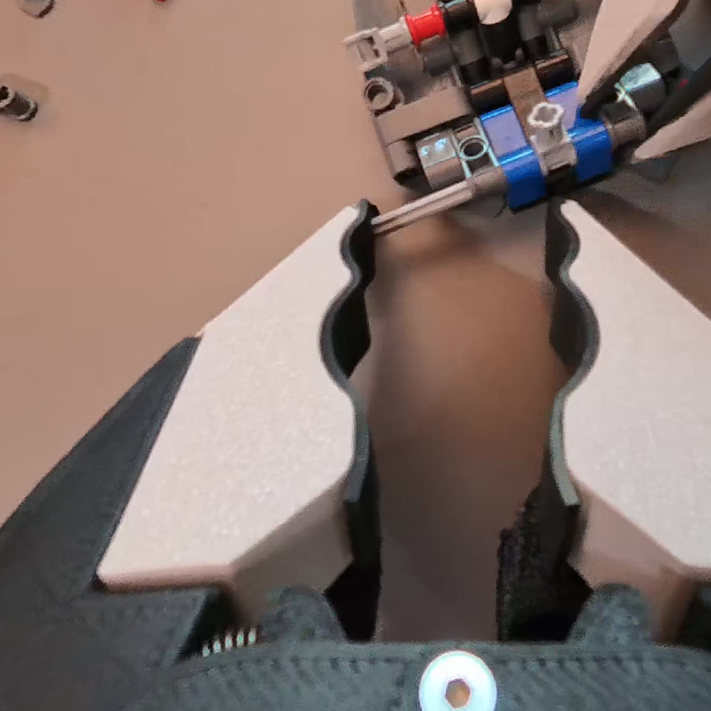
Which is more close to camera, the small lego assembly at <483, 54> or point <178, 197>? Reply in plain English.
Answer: The small lego assembly at <483, 54> is the nearer one.
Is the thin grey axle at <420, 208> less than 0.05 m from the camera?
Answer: No
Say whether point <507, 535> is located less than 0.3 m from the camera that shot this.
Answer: Yes
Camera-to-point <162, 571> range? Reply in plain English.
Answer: That's 0.07 m.
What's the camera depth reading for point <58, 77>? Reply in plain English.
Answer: 0.17 m from the camera.
